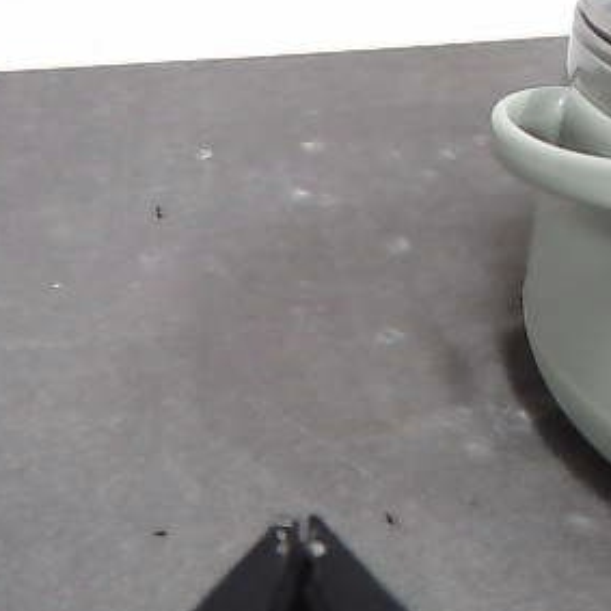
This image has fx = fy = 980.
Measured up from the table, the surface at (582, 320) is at 2.3in.
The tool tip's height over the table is 4.6in.
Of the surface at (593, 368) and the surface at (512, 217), the surface at (593, 368) is higher.
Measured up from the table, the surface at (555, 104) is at 4.6in.
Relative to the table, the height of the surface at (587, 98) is 4.7in.
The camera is 8.3in above the table.
